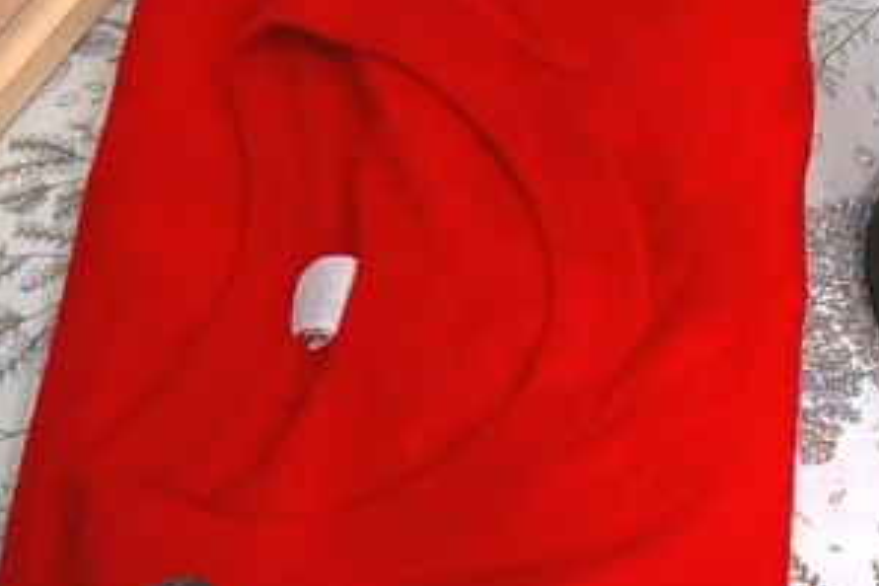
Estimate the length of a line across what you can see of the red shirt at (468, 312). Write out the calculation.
True size ~ 19.9 cm
Endpoints: (77, 236), (797, 376)
Size in the image = sqrt((797 - 77)**2 + (376 - 236)**2) = 733 px
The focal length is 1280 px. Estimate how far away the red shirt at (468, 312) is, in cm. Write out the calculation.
Depth = focal length * true size / size in the image = 1280 * 19.9 / 733 = 34.8 cm
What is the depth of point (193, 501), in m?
0.32
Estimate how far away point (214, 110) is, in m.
0.36
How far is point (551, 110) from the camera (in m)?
0.35
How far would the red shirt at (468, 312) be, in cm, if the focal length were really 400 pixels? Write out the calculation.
Depth = focal length * true size / size in the image = 400 * 19.9 / 733 = 10.9 cm
